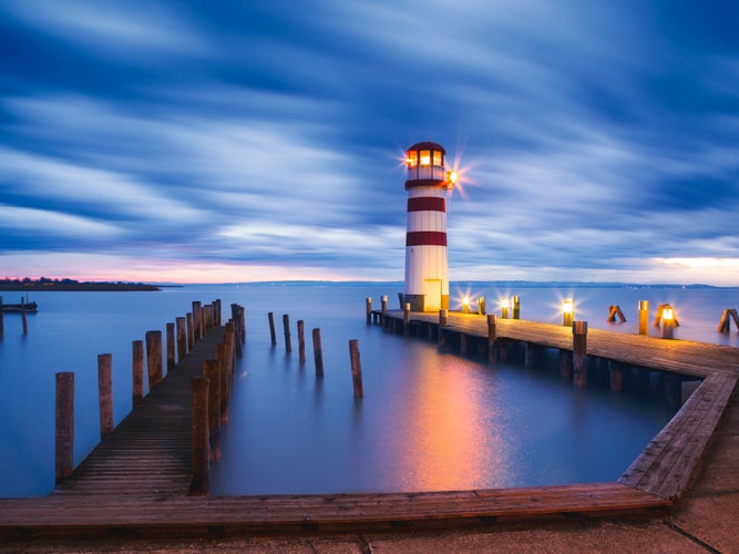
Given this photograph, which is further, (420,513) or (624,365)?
(624,365)

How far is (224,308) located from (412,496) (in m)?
69.9

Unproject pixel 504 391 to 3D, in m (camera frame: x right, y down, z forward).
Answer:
(3.48, 2.96, 14.12)

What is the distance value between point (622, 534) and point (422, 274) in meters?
22.6

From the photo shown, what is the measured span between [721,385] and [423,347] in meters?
14.8

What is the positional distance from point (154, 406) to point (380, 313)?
24.8m

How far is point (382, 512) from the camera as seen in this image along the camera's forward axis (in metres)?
3.61

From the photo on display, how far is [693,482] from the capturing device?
4.30m

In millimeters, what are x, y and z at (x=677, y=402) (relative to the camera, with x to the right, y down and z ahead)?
(6113, 2500, 10973)

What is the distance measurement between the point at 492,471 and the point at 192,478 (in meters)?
4.76

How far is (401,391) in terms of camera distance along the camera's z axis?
14.5m

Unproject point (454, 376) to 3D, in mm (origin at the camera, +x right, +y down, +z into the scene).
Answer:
(2554, 2978, 16398)

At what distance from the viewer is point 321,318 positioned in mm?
45880

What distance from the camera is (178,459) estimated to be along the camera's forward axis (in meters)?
6.17

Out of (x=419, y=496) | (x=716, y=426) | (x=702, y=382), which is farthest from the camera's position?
(x=702, y=382)

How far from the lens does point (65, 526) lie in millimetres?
3395

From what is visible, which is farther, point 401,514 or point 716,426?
point 716,426

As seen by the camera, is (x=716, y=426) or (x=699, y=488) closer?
(x=699, y=488)

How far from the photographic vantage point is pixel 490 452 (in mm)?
9407

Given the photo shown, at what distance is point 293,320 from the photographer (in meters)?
45.3

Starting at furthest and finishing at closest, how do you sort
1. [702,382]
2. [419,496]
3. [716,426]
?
[702,382]
[716,426]
[419,496]

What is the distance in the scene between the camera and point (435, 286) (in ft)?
86.6

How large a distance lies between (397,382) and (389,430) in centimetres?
505
